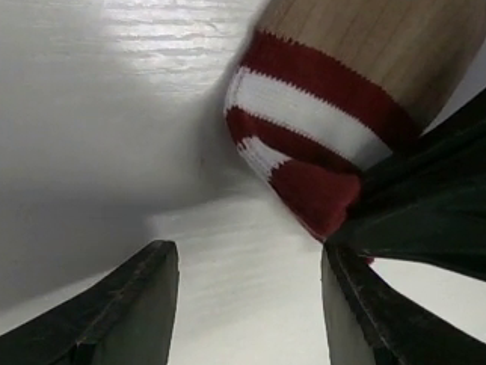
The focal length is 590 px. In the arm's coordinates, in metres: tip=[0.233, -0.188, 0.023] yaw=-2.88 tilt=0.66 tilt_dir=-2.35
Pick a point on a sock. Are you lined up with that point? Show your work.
Sock: pixel (373, 29)
Spot straight below the gripper: (213, 217)
Error right in the picture ~ 0.049 m
Error up in the picture ~ 0.045 m
Picture right, in the arm's axes = (cos(yaw), sin(yaw)) = (cos(-2.88), sin(-2.88)) = (-0.966, -0.259)
Picture up, in the arm's axes = (-sin(yaw), cos(yaw)) = (0.259, -0.966)
Move = error right * picture right + error up * picture up = 0.049 * (-0.966, -0.259) + 0.045 * (0.259, -0.966) = (-0.036, -0.056) m
New position = tip + move = (0.233, -0.188) + (-0.036, -0.056) = (0.197, -0.244) m
Distance to move = sqrt((-0.036)**2 + (-0.056)**2) = 0.067 m
Lined up (within 0.02 m)? 0.067 >= 0.02, so no
